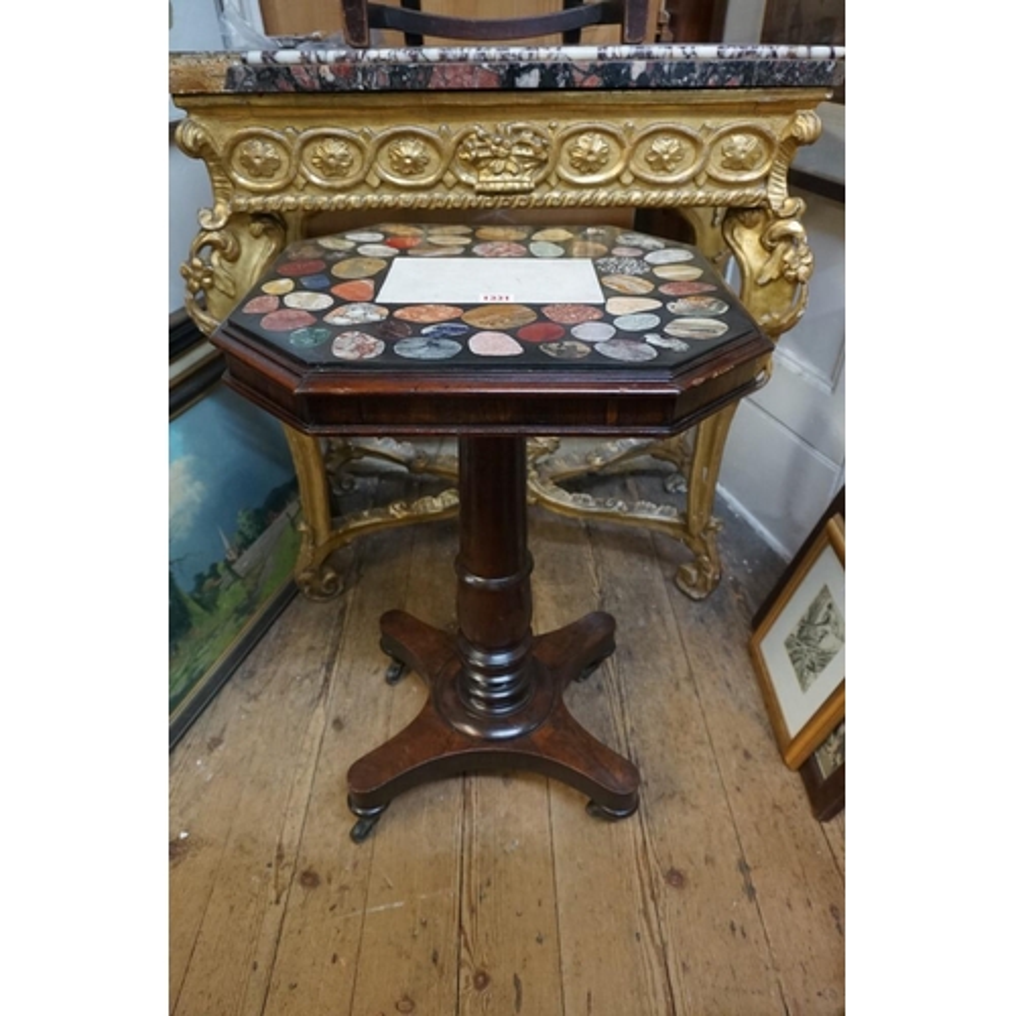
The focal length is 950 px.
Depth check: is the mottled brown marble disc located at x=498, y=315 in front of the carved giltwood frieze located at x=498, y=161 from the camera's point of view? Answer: Yes.
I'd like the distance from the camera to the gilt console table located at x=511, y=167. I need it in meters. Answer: Around 1.36 m.
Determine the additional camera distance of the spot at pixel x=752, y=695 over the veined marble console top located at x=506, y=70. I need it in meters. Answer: Around 0.45 m.
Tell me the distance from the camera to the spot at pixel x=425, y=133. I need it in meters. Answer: Around 1.33 m.
